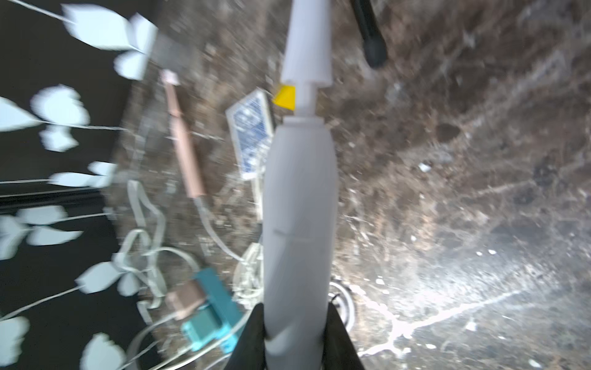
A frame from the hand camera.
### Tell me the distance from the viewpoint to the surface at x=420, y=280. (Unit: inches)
It's about 7.7 inches away.

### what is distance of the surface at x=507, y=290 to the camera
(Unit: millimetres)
Its depth is about 163 millimetres.

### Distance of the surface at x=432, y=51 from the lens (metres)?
The depth is 0.172 metres.

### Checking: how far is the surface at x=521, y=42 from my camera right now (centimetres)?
14.4 centimetres, roughly.

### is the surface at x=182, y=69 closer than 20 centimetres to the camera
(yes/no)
no

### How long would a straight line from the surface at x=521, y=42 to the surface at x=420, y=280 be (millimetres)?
188 millimetres or so.

